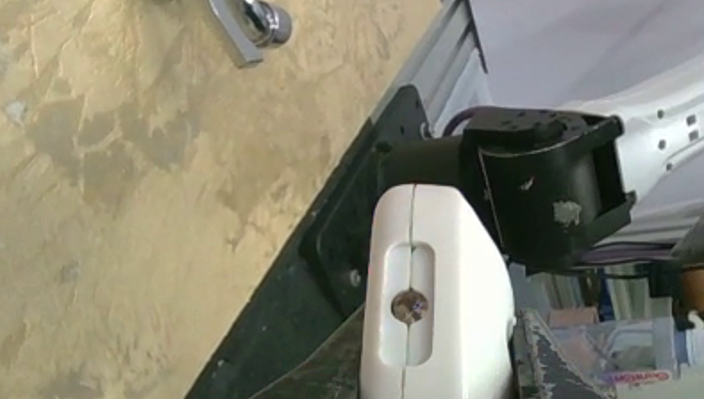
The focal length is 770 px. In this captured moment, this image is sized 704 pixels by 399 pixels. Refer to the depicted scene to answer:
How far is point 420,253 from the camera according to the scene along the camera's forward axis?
112 mm

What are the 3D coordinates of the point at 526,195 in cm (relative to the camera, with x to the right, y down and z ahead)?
(9.5, -0.2, 40.7)

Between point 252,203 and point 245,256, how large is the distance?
1.01 inches

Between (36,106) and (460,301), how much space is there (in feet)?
0.667

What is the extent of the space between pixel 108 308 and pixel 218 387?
7.0 cm

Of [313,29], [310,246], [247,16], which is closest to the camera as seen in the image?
[247,16]

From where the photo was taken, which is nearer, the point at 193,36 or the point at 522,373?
the point at 522,373

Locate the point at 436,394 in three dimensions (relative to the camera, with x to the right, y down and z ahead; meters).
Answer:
(0.011, 0.025, 0.099)

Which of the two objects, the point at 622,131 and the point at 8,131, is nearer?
the point at 8,131

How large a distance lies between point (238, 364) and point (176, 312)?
4.6cm

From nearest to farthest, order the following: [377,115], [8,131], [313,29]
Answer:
[8,131]
[313,29]
[377,115]

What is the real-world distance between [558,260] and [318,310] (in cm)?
13.3

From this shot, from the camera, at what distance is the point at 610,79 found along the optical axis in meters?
0.700

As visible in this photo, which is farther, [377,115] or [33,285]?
[377,115]

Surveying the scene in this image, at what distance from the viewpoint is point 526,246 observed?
1.367 feet

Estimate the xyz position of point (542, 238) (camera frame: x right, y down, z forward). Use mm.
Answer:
(105, 22, 413)

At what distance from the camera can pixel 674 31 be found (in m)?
0.655

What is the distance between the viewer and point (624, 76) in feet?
2.275

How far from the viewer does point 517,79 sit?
732 millimetres

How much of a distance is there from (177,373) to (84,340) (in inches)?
1.88

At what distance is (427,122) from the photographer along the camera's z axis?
1.923 ft

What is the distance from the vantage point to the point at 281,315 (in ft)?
1.250

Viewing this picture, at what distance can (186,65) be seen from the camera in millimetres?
338
